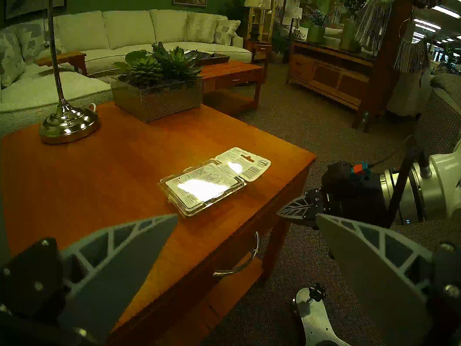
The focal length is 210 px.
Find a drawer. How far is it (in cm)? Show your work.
Position in the image: (300, 65)
Opposite edges: (297, 78), (302, 56)
Apparent size = √((302 − 297)² + (78 − 56)²) = 23 px
True size ≈ 32.6 cm
Depth = focal length × true size / apparent size = 210 × 32.6 / 23 = 297.7 cm
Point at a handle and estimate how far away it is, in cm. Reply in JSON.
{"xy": [219, 273], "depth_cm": 31.0}
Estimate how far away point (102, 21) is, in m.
2.10
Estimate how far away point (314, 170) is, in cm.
149.9
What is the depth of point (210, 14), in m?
2.94
